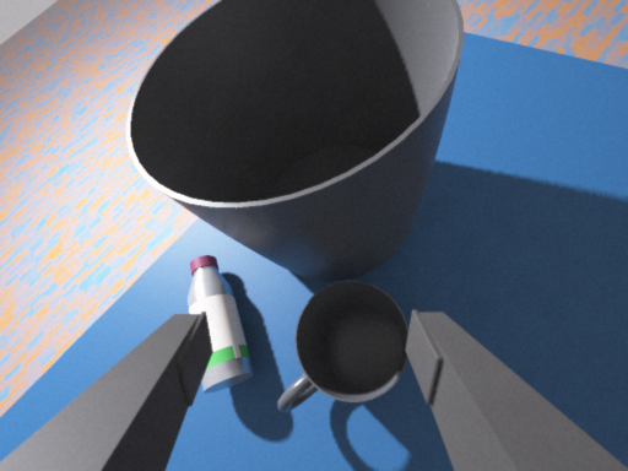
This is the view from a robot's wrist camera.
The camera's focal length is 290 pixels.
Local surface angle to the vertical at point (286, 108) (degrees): 6 deg
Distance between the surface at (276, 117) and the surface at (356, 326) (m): 0.248 meters
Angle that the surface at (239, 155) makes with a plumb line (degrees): 6 deg
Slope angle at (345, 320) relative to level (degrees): 0 deg
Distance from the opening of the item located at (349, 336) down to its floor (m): 0.075 meters
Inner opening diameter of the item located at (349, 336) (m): 0.082 meters
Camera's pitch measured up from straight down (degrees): 29 deg
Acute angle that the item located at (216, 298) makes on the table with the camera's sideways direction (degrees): 68 deg
